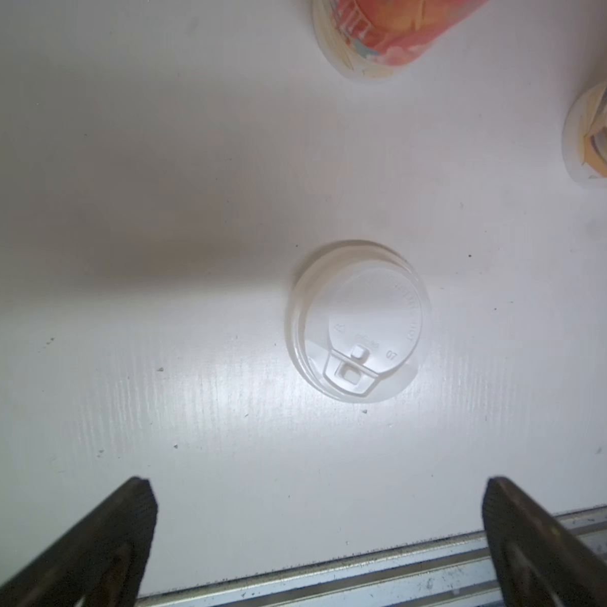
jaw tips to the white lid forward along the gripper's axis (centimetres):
10.4
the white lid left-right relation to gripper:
right
